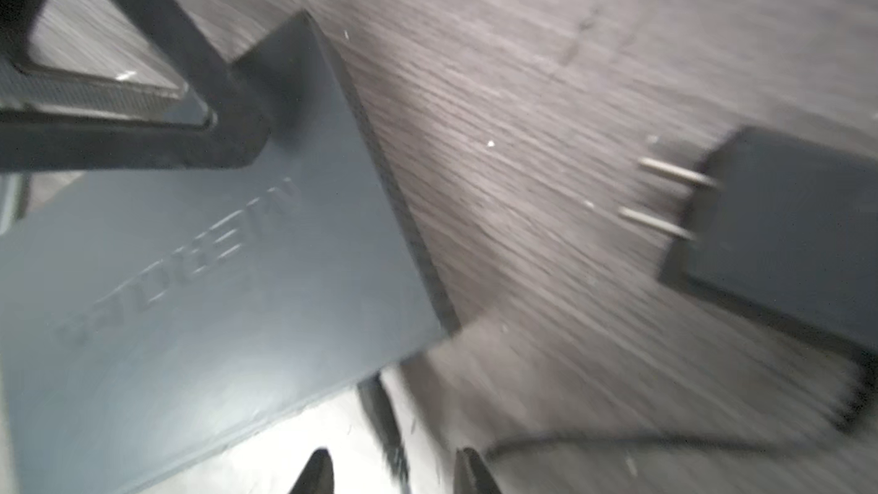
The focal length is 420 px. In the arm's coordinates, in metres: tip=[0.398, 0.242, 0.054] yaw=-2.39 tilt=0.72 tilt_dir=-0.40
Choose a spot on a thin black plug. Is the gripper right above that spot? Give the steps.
Thin black plug: pixel (383, 414)
Spot straight below the gripper: (428, 428)
Error right in the picture ≈ -0.014 m
Error up in the picture ≈ 0.004 m
Picture right, in the arm's axes = (cos(yaw), sin(yaw)) = (cos(-2.39), sin(-2.39)) = (-0.731, -0.683)
Picture up, in the arm's axes = (-sin(yaw), cos(yaw)) = (0.683, -0.731)
Move = error right * picture right + error up * picture up = -0.014 * (-0.731, -0.683) + 0.004 * (0.683, -0.731) = (0.013, 0.007) m
Target = tip + move = (0.398, 0.242) + (0.013, 0.007) = (0.411, 0.249) m
Distance to move = sqrt(0.013^2 + 0.007^2) = 0.015 m
Lined up (within 0.02 m)? 0.015 < 0.02, so yes
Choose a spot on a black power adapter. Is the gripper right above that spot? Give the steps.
Black power adapter: pixel (855, 253)
Spot straight below the gripper: (428, 428)
Error right in the picture ≈ 0.095 m
Error up in the picture ≈ 0.043 m
Picture right, in the arm's axes = (cos(yaw), sin(yaw)) = (cos(-2.39), sin(-2.39)) = (-0.731, -0.683)
Picture up, in the arm's axes = (-sin(yaw), cos(yaw)) = (0.683, -0.731)
Move = error right * picture right + error up * picture up = 0.095 * (-0.731, -0.683) + 0.043 * (0.683, -0.731) = (-0.040, -0.096) m
Target = tip + move = (0.398, 0.242) + (-0.040, -0.096) = (0.358, 0.146) m
Distance to move = sqrt((-0.040)^2 + (-0.096)^2) = 0.104 m
Lined up (within 0.02 m)? 0.104 >= 0.02, so no
